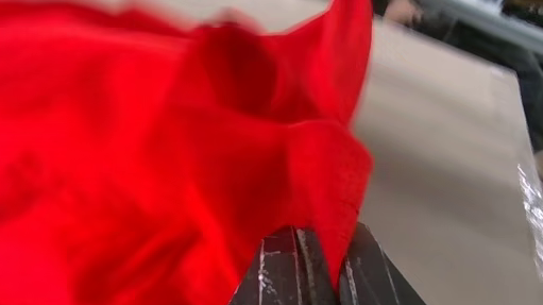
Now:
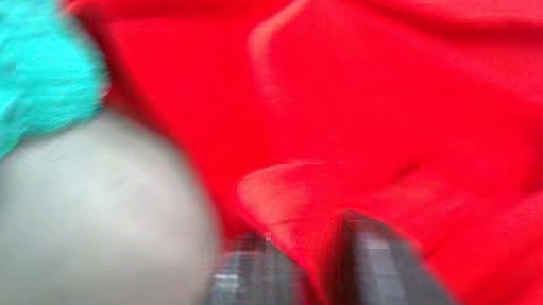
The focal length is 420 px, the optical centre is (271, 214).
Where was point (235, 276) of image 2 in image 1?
moved
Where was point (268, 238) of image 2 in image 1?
moved
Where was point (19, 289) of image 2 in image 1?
out of view
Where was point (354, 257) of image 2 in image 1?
moved
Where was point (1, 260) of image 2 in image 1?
out of view
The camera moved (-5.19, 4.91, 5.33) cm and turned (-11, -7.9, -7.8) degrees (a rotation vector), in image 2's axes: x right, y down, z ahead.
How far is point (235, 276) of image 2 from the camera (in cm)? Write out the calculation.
In image 1: it moved, so can't triangulate
Depth ≈ 6.9 cm
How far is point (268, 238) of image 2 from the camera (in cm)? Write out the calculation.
In image 1: it moved, so can't triangulate
Depth ≈ 7.5 cm
